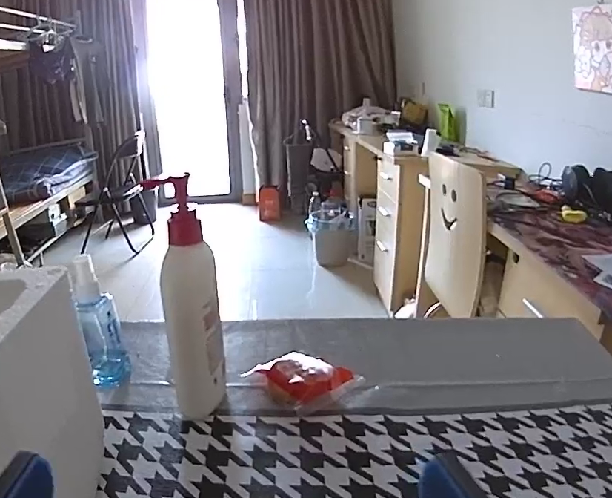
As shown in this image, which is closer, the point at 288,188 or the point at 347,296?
the point at 347,296

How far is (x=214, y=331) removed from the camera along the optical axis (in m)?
0.340

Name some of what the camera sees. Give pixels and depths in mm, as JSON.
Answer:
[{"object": "white pump bottle", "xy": [195, 327], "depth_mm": 324}, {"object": "red packet", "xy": [306, 379], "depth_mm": 370}, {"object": "wooden chair", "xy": [454, 231], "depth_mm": 1119}, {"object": "blue spray bottle", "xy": [102, 335], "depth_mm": 373}]

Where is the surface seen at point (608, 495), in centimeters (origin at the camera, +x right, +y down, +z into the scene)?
(25.1, 17.4, 26.2)

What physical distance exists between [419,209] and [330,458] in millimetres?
1566

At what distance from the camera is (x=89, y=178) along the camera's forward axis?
326.8 centimetres

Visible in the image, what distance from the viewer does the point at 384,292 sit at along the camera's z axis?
205.4cm

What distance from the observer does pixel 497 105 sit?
1.927 m

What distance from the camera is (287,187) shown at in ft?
11.406

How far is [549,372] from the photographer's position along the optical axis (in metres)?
0.420

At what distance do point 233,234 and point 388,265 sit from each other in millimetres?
1427

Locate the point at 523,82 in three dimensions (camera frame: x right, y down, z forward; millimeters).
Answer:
(916, -720, 1658)

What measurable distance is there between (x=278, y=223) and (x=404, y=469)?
3.064 metres

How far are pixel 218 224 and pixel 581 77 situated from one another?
2.656 metres

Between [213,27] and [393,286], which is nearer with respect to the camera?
[393,286]

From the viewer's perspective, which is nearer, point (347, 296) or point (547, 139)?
point (547, 139)

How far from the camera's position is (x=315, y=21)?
130.98 inches

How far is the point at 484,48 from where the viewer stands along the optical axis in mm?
1960
